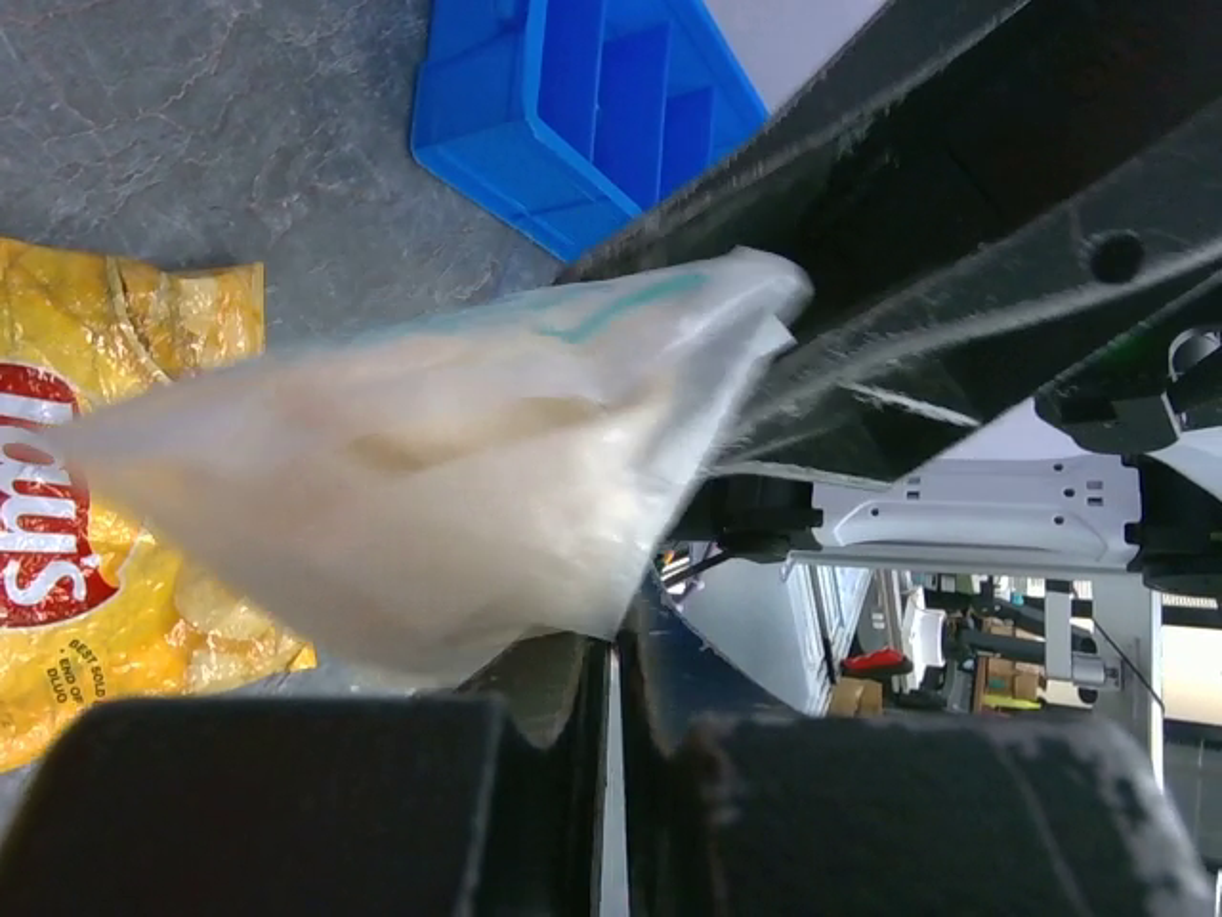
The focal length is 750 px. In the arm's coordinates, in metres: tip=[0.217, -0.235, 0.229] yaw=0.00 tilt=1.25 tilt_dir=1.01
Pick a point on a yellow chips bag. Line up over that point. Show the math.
Yellow chips bag: at (107, 616)
Going straight down, the gripper lands at: (105, 540)
Gap right in the picture ≈ 0.000 m
Gap up in the picture ≈ -0.025 m
Picture right, in the arm's axes = (cos(yaw), sin(yaw)) = (cos(0.00), sin(0.00)) = (1.000, 0.000)
Picture up, in the arm's axes = (-sin(yaw), cos(yaw)) = (0.000, 1.000)
Move = gap right × picture right + gap up × picture up = 0.000 × (1.000, 0.000) + (-0.025) × (0.000, 1.000) = (0.000, -0.025) m
Goal = tip + move = (0.217, -0.235) + (0.000, -0.025) = (0.217, -0.260) m
Length of the move = √(0.000² + (-0.025)²) = 0.025 m
Lined up before the move (within 0.02 m)? 0.025 ≥ 0.02, so no
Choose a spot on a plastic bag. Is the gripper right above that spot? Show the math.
Plastic bag: at (455, 486)
Going straight down, the gripper lands at: (105, 540)
Gap right in the picture ≈ -0.054 m (measured parallel to the ground, though from here the point appears right of the landing spot)
Gap up in the picture ≈ 0.013 m
Picture right, in the arm's axes = (cos(yaw), sin(yaw)) = (cos(0.00), sin(0.00)) = (1.000, 0.000)
Picture up, in the arm's axes = (-sin(yaw), cos(yaw)) = (0.000, 1.000)
Move = gap right × picture right + gap up × picture up = -0.054 × (1.000, 0.000) + 0.013 × (0.000, 1.000) = (-0.054, 0.013) m
Goal = tip + move = (0.217, -0.235) + (-0.054, 0.013) = (0.163, -0.222) m
Length of the move = √((-0.054)² + 0.013²) = 0.056 m
Lined up (within 0.02 m)? 0.056 ≥ 0.02, so no
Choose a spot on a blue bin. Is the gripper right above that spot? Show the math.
Blue bin: at (566, 113)
Going straight down, the gripper lands at: (105, 540)
Gap right in the picture ≈ 0.230 m
Gap up in the picture ≈ 0.254 m
Picture right, in the arm's axes = (cos(yaw), sin(yaw)) = (cos(0.00), sin(0.00)) = (1.000, 0.000)
Picture up, in the arm's axes = (-sin(yaw), cos(yaw)) = (0.000, 1.000)
Move = gap right × picture right + gap up × picture up = 0.230 × (1.000, 0.000) + 0.254 × (0.000, 1.000) = (0.230, 0.254) m
Goal = tip + move = (0.217, -0.235) + (0.230, 0.254) = (0.447, 0.019) m
Length of the move = √(0.230² + 0.254²) = 0.343 m
Lined up (within 0.02 m)? 0.343 ≥ 0.02, so no
